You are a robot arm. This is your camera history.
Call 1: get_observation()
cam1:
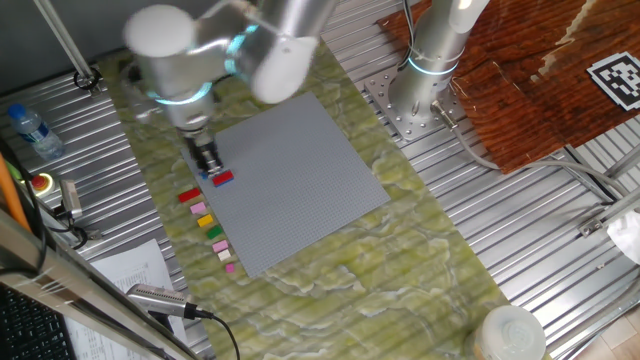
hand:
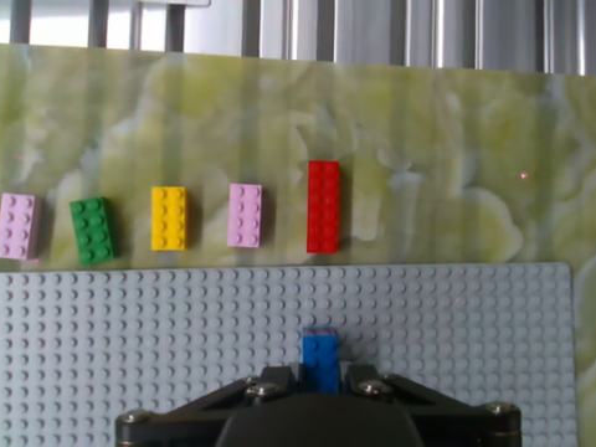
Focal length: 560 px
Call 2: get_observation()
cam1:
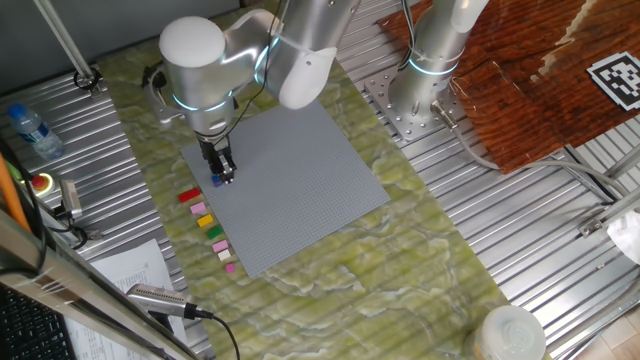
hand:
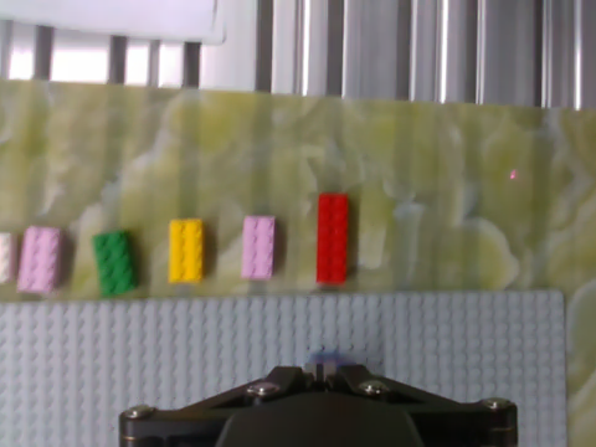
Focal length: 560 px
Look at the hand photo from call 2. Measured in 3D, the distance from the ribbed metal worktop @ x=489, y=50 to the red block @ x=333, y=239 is 14.1 cm.
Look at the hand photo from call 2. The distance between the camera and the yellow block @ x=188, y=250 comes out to 29.6 cm.
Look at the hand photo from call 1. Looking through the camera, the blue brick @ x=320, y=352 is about 25.7 cm away.
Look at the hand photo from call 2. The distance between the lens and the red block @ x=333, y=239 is 29.8 cm.
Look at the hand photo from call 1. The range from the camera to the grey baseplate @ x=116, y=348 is 28.6 cm.
